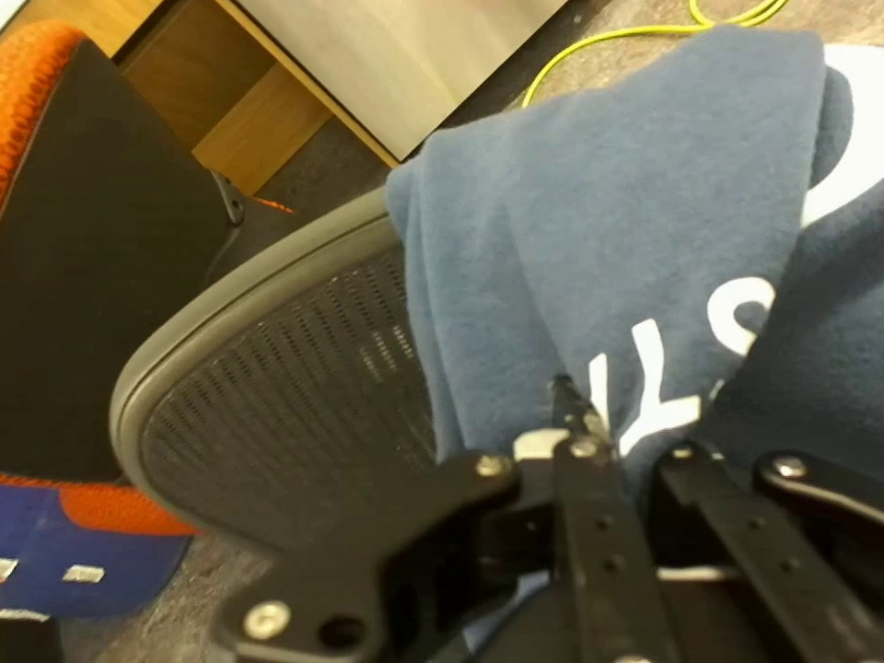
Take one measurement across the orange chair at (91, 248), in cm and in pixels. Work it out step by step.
Actual span ≈ 43.9 cm
Edges: (6, 483), (145, 101)
Span in the image = √((145 − 6)² + (483 − 101)²) = 407 px
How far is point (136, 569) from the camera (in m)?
1.503
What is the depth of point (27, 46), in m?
0.672
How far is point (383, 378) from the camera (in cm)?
30.2
